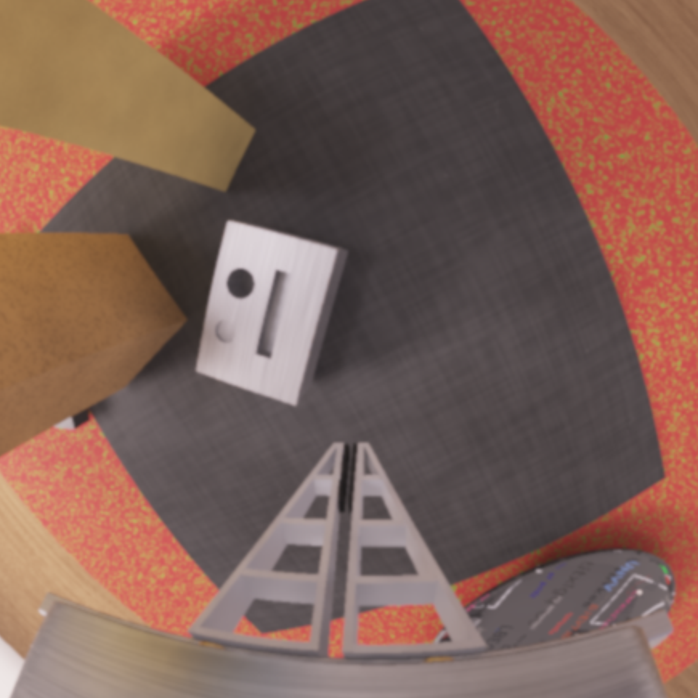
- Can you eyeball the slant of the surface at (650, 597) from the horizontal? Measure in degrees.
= 30
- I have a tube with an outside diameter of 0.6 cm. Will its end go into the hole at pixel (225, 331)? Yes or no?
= yes
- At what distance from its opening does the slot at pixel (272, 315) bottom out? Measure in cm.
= 1.0
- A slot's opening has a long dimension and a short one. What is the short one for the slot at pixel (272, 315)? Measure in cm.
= 0.9
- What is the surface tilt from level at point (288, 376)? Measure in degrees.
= 0
